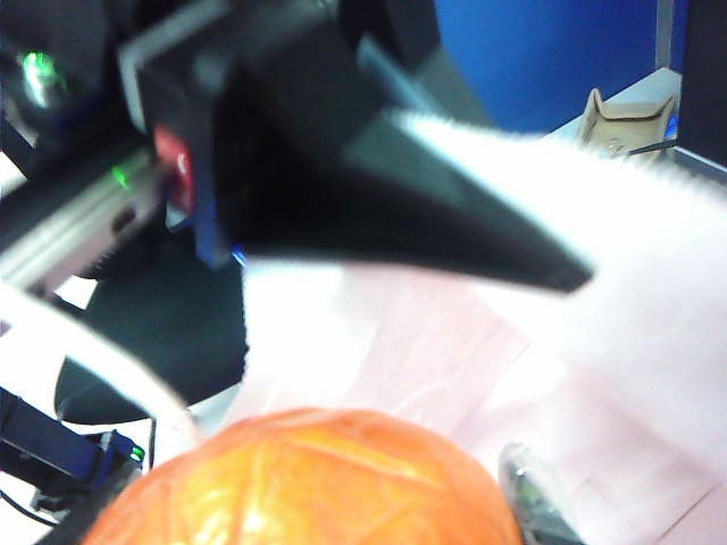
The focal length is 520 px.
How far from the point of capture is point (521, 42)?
1.914ft

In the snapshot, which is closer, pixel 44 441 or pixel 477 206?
pixel 477 206

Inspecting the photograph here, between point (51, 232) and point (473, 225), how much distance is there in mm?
77

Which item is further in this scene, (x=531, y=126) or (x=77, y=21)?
(x=531, y=126)

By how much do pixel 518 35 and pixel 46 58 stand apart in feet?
1.874

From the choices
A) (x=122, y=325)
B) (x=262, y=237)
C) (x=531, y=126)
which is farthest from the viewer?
(x=122, y=325)

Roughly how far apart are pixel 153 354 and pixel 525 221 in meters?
1.145

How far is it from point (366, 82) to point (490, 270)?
4.6 centimetres

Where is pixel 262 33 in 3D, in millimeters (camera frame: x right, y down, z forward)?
(-18, -39, 85)

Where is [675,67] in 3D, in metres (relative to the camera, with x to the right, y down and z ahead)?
(0.391, -0.260, 0.663)

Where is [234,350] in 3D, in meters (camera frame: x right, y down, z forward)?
(-0.274, 0.161, 1.047)

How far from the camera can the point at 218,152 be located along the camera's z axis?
0.094m

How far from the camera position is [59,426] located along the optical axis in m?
0.405

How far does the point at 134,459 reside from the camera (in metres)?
0.463

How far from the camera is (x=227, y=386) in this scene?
109.1 cm

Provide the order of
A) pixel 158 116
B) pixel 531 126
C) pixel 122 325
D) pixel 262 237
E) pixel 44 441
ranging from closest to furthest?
pixel 158 116, pixel 262 237, pixel 44 441, pixel 531 126, pixel 122 325

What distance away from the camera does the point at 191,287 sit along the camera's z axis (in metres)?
1.209

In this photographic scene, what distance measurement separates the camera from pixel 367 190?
105 mm

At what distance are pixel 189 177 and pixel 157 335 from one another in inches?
45.28

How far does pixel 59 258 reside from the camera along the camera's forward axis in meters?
0.092

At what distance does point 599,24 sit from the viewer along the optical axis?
0.605 metres

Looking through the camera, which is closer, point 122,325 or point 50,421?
point 50,421
